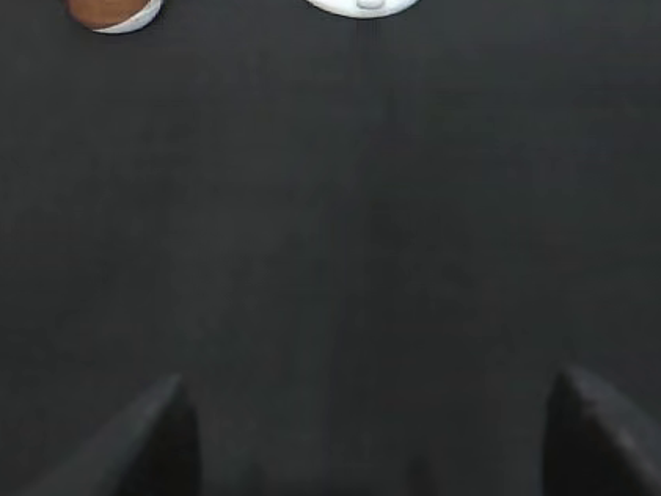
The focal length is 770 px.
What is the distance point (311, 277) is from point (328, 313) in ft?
0.06

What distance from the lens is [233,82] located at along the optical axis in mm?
381

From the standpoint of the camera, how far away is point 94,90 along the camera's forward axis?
379 millimetres

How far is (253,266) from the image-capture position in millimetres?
311

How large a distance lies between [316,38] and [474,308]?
0.18 meters

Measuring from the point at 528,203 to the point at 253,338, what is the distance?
130 millimetres

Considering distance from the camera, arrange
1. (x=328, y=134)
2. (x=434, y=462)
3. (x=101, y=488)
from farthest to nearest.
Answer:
(x=328, y=134) > (x=434, y=462) > (x=101, y=488)

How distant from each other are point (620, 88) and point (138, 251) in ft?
0.78

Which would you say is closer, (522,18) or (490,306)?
(490,306)

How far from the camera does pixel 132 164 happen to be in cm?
34.8

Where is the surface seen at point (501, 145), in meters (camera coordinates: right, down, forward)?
(0.078, -0.047, 0.348)

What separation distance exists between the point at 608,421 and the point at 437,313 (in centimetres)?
20.2

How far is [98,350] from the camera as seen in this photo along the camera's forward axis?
0.947 ft

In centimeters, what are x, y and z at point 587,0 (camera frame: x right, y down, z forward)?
(13.9, -13.4, 41.4)

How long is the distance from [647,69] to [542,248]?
0.435ft

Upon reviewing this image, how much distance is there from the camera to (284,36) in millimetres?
402

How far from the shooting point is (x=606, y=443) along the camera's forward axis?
8.8cm

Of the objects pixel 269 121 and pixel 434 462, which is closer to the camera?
pixel 434 462

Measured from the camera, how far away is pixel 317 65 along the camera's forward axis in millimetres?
388

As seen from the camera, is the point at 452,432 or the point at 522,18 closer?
the point at 452,432

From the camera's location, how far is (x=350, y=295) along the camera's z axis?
0.981ft

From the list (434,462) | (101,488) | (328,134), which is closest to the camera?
(101,488)

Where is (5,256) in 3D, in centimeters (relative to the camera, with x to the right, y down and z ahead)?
(-12.9, 0.4, 31.9)
